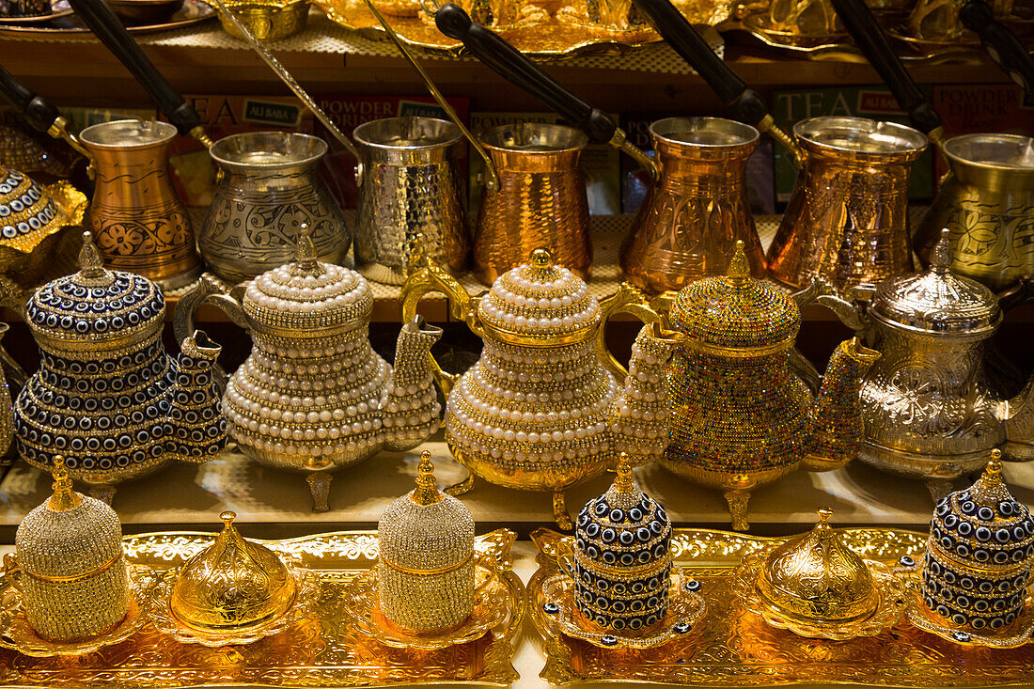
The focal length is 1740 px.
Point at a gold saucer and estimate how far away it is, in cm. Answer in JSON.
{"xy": [475, 627], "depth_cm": 113.6}
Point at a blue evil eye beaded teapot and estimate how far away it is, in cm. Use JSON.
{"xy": [114, 381], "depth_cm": 124.1}
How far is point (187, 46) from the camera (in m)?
1.402
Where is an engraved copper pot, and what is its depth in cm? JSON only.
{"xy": [847, 204], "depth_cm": 137.6}
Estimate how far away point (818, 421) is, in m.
1.261
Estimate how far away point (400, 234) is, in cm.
139.7
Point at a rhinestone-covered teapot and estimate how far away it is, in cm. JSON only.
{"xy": [545, 378], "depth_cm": 122.5}
